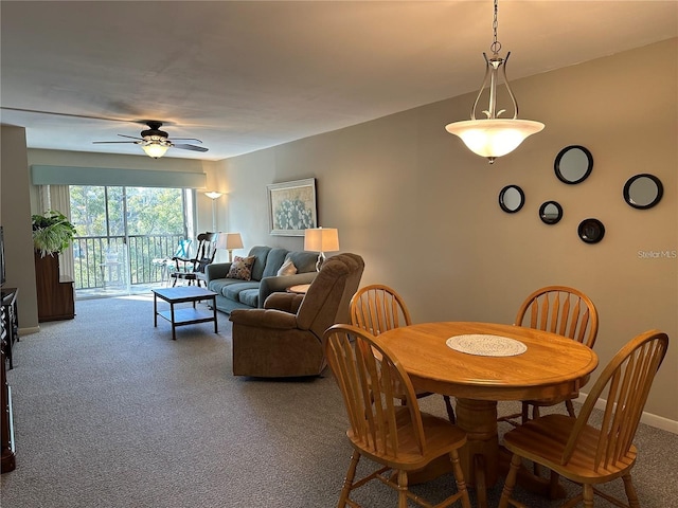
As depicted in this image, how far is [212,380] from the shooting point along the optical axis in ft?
12.6

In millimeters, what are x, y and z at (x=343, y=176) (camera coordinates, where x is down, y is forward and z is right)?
(-915, 5422, 56)

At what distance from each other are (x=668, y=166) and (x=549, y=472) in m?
1.93

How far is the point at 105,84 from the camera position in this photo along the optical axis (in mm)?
3453

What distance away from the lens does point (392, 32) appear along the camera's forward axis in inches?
100

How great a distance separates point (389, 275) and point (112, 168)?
5081 millimetres

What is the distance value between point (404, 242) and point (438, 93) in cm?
146

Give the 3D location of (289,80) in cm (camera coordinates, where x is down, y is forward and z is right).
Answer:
(-130, 346, -37)

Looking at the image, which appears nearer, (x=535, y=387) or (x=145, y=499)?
(x=535, y=387)

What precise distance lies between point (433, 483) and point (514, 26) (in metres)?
2.47

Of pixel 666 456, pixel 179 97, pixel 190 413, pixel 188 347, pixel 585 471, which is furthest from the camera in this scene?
pixel 188 347

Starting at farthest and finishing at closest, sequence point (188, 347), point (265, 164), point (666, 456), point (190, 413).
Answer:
1. point (265, 164)
2. point (188, 347)
3. point (190, 413)
4. point (666, 456)

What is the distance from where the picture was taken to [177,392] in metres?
3.59

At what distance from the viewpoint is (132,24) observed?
241 cm

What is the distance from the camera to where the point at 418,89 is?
12.3ft

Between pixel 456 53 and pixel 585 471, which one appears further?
pixel 456 53

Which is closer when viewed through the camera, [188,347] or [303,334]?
[303,334]

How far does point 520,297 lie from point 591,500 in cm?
213

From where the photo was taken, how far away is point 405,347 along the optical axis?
7.35ft

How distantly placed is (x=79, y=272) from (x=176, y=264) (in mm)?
1629

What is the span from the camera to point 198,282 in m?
7.75

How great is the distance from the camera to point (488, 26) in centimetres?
251

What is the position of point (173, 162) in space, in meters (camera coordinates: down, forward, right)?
(-1.60, 8.08, -2.90)
